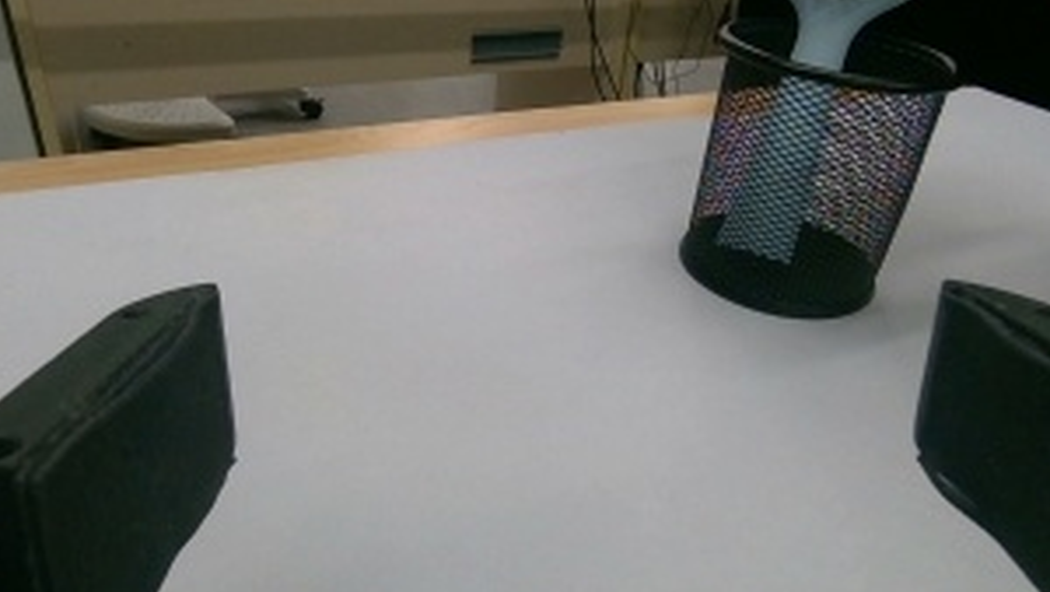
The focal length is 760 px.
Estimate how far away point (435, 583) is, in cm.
18.6
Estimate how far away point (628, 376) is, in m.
0.26
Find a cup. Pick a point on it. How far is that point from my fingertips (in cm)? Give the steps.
Where the fingertips would meet: at (555, 320), depth ≈ 11.4 cm
Cup: at (817, 145), depth ≈ 26.8 cm
Ahead = object depth − fingertip depth = 26.8 − 11.4 = 15.4 cm
Right of the fingertips ≈ 10.6 cm
Down from the fingertips ≈ -5.2 cm
Total distance = √(ahead² + right² + down²) = √(15.4² + 10.6² + (-5.2)²) = 19.4 cm
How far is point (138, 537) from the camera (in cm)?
7.1
